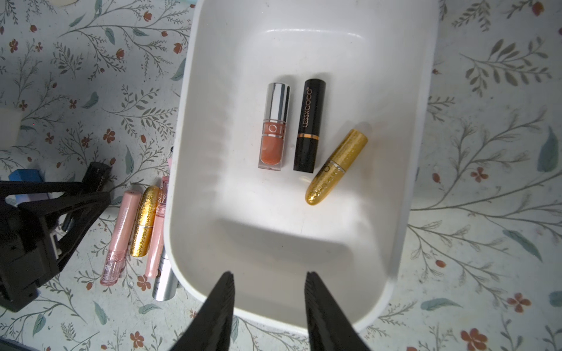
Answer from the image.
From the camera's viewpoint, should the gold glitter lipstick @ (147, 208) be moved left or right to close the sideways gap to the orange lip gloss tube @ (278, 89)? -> Right
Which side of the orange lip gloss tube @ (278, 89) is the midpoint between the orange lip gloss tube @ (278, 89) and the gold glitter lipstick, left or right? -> Left
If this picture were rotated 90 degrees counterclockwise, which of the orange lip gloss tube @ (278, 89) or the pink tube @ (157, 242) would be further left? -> The orange lip gloss tube
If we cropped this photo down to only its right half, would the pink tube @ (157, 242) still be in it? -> No
